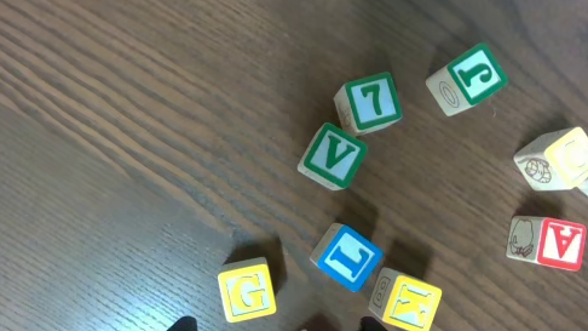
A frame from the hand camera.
Wedging a spacer between the yellow block at 416,296 and the yellow cube at 243,277, should it be placed just right or left of the yellow block at 416,296 in the image? Answer: Left
Which direction, right or left, in the image should the yellow cube at 243,277 be carried to place it onto the yellow block at 416,296? Answer: Right
